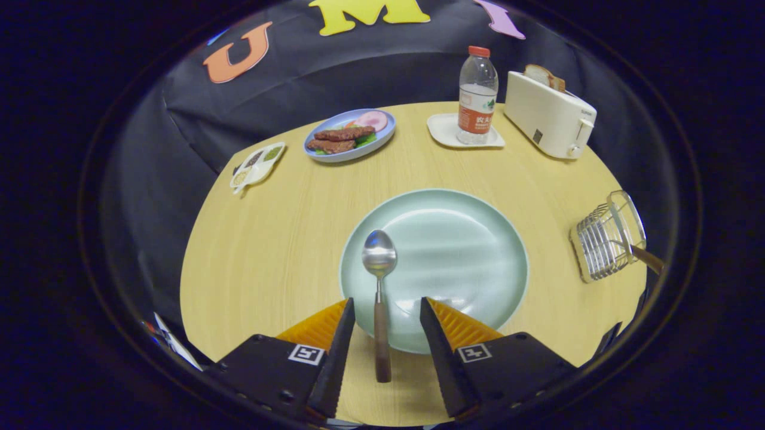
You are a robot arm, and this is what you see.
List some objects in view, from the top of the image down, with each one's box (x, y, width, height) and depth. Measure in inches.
- blue oval plate: [304, 109, 92, 53], 12.6 in
- pink ham slice: [354, 111, 33, 21], 15.4 in
- white divided sauce dish: [427, 113, 79, 35], 14.2 in
- brown meat patty: [314, 126, 61, 16], 13.5 in
- brown meat patty: [307, 139, 49, 15], 13.2 in
- white divided sauce dish: [230, 142, 55, 52], 15.1 in
- light green plate: [339, 189, 190, 165], 8.5 in
- spoon with brown handle: [362, 229, 35, 154], 8.6 in

